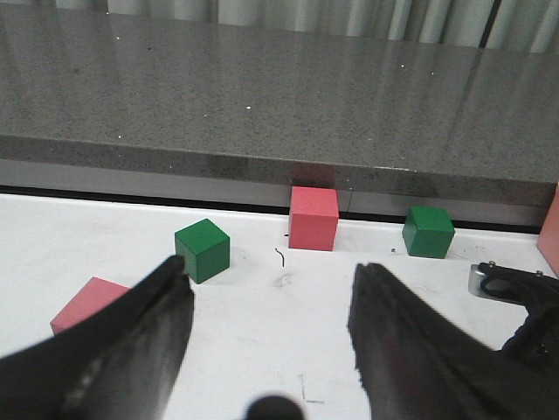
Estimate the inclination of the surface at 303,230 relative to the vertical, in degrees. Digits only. 2
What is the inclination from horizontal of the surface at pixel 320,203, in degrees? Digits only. 1
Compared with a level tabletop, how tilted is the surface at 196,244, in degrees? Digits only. 2
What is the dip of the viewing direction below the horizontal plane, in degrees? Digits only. 37
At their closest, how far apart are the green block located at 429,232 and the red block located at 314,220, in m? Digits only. 0.10
